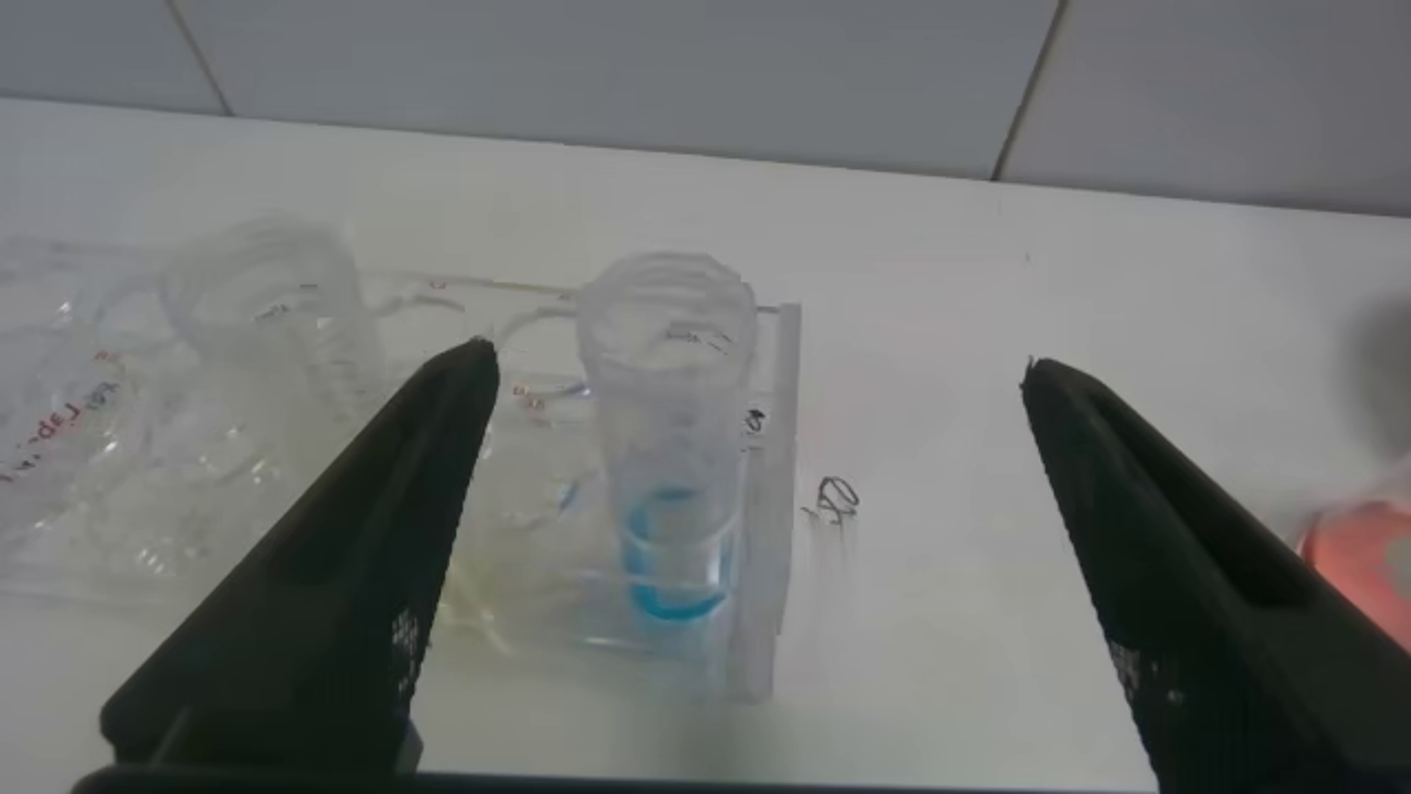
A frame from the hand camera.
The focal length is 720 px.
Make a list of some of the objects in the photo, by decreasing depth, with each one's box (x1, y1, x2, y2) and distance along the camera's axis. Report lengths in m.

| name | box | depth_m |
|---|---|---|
| clear plastic bag | [0, 238, 293, 607] | 0.225 |
| clear plastic bag | [439, 282, 798, 701] | 0.206 |

